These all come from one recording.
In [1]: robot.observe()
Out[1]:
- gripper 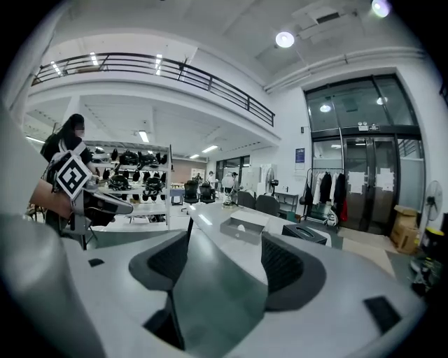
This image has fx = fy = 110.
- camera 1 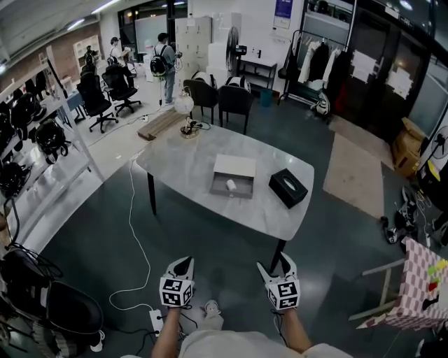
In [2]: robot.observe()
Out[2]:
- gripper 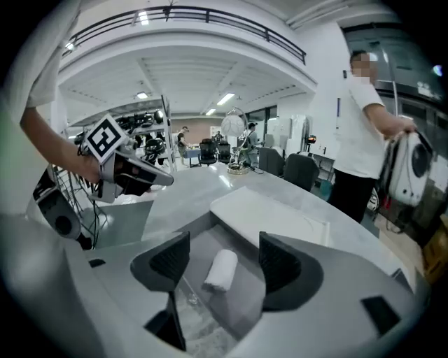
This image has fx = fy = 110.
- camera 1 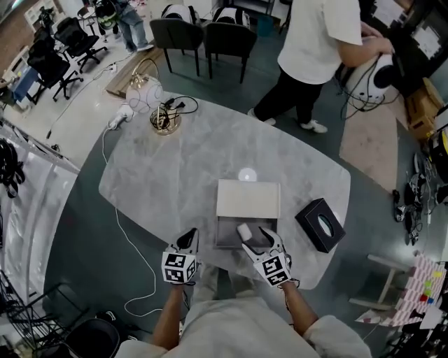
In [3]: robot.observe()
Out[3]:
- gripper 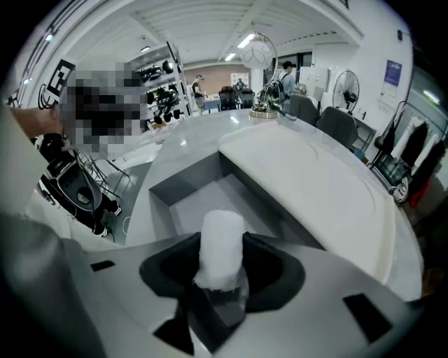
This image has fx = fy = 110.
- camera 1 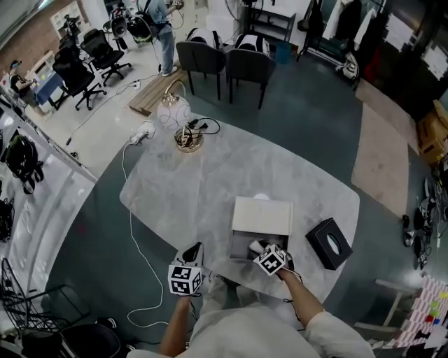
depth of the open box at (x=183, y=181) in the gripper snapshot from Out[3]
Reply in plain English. About 0.15 m from the camera.
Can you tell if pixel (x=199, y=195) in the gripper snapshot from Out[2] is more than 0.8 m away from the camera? no
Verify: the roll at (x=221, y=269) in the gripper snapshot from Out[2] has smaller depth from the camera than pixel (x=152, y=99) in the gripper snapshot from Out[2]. yes
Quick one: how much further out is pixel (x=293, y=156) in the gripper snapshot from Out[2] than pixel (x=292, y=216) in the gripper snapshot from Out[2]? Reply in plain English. The gap is 0.88 m.
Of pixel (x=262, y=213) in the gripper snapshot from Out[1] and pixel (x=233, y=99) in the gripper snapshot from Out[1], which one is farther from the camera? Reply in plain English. It would be pixel (x=233, y=99) in the gripper snapshot from Out[1].
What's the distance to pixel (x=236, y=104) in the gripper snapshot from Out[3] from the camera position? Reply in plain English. Approximately 2.84 m.
